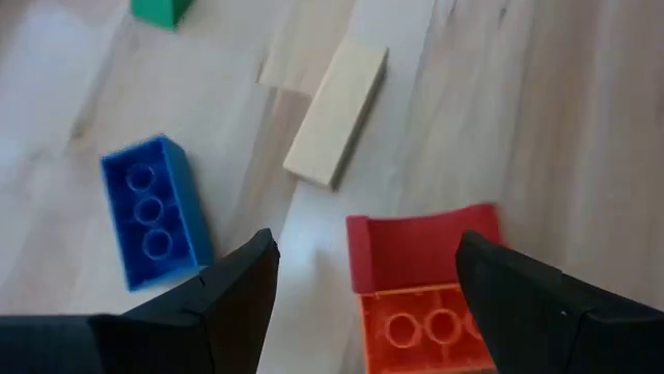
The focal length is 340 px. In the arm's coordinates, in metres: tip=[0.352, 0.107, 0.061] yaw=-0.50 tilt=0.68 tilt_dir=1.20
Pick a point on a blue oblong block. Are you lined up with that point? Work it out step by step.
Blue oblong block: at (164, 243)
Where the gripper would land if lowered straight down: (367, 257)
Gap right in the picture ≈ -0.089 m
Gap up in the picture ≈ 0.008 m
Picture right, in the arm's axes = (cos(yaw), sin(yaw)) = (cos(-0.50), sin(-0.50)) = (0.878, -0.479)
Picture up, in the arm's axes = (-sin(yaw), cos(yaw)) = (0.479, 0.878)
Move = gap right × picture right + gap up × picture up = -0.089 × (0.878, -0.479) + 0.008 × (0.479, 0.878) = (-0.074, 0.050) m
Goal = tip + move = (0.352, 0.107) + (-0.074, 0.050) = (0.278, 0.157) m
Length of the move = √((-0.074)² + 0.050²) = 0.089 m
Lined up (within 0.02 m)? 0.089 ≥ 0.02, so no
